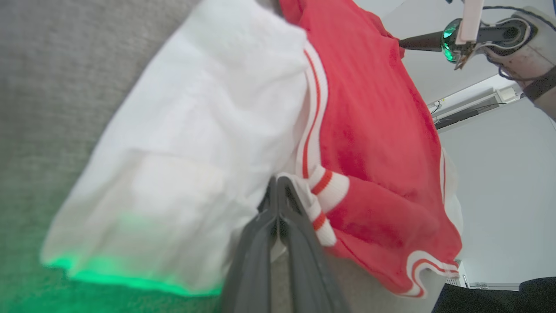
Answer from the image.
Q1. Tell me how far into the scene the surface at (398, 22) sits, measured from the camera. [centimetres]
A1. 65.3 cm

